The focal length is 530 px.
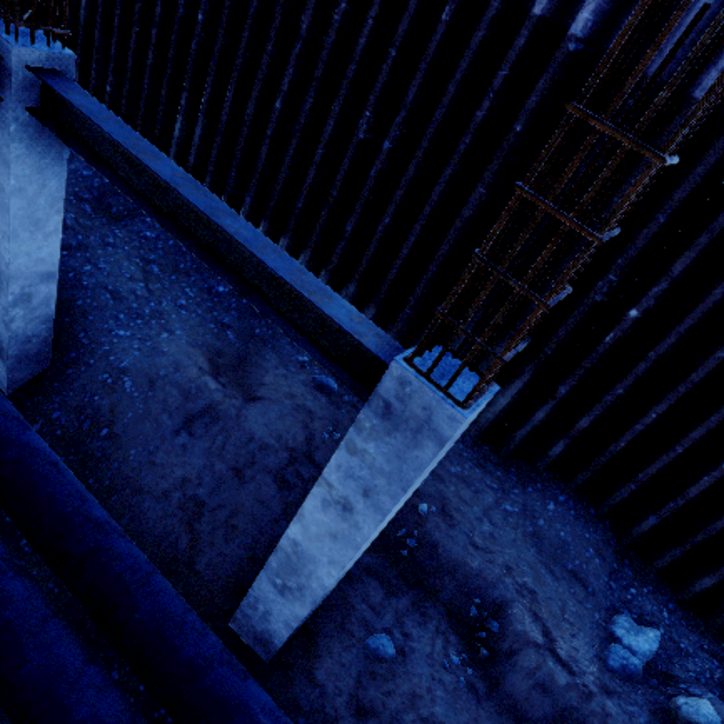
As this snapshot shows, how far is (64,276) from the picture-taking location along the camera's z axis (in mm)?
8280

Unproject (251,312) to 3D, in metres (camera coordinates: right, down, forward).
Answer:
(-1.91, -0.80, 9.03)

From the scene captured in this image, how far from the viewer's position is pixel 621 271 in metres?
6.80

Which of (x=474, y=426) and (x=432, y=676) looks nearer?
(x=432, y=676)

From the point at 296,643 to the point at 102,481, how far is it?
3268 mm

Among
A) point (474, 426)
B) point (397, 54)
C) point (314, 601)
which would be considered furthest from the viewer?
point (474, 426)

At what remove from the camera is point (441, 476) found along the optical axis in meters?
7.41

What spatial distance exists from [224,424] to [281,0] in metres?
6.17

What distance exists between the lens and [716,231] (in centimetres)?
622

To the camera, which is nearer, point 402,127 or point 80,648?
point 80,648

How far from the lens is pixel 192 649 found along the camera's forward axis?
4.17 meters

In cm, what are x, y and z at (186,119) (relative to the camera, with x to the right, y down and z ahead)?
(-320, -431, 981)

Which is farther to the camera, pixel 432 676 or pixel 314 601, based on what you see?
pixel 432 676

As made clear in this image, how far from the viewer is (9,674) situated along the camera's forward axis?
3.55m

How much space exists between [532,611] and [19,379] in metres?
7.31

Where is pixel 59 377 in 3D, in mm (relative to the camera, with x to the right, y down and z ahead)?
(-4280, 236, 7226)

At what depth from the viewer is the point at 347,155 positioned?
27.2ft

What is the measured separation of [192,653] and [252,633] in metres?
1.38

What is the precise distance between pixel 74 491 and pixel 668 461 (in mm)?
7022

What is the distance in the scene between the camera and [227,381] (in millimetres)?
7814

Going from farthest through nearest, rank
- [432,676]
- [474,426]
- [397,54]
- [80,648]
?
[474,426]
[397,54]
[432,676]
[80,648]

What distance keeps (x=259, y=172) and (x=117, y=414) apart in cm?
473

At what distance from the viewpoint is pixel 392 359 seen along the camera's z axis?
379 centimetres
